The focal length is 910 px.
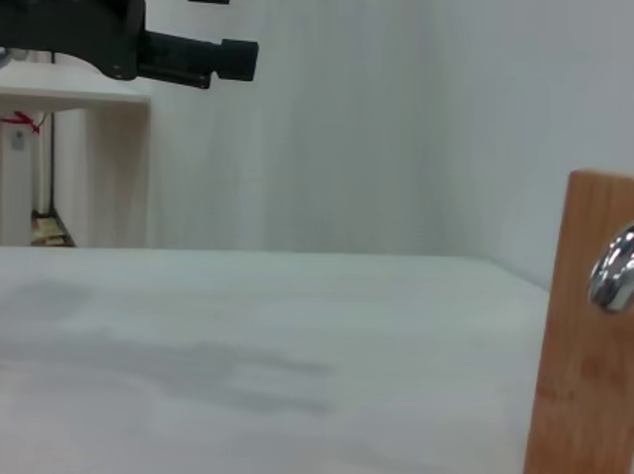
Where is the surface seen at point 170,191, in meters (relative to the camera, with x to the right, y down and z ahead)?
(-0.337, -0.104, 2.098)

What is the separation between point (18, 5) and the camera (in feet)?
1.35

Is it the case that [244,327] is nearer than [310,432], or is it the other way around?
[310,432]

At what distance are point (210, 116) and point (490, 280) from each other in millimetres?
1066

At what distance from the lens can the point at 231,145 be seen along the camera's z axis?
1.66m

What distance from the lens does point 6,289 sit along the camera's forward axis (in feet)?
2.08

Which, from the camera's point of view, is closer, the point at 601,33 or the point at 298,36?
the point at 601,33

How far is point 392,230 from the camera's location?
3.494 ft

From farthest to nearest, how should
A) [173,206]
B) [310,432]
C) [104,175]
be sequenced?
[104,175] > [173,206] > [310,432]

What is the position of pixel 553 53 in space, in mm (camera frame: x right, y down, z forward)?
(201, -157, 784)

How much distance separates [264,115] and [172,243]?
67.1 cm

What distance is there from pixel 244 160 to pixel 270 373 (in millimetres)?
1069

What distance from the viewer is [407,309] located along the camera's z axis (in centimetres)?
70.2

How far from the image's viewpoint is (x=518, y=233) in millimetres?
836

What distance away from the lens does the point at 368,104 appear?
1126mm

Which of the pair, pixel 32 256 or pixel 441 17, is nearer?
pixel 32 256

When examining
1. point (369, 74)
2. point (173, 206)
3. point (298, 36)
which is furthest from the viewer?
point (173, 206)

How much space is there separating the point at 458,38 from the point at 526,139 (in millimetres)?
162

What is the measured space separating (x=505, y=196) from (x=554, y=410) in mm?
461

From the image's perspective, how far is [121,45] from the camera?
42.4 cm

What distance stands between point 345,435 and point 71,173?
3172mm

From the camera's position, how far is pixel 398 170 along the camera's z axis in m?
1.05

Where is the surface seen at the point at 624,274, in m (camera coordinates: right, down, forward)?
(0.098, 0.012, 0.294)
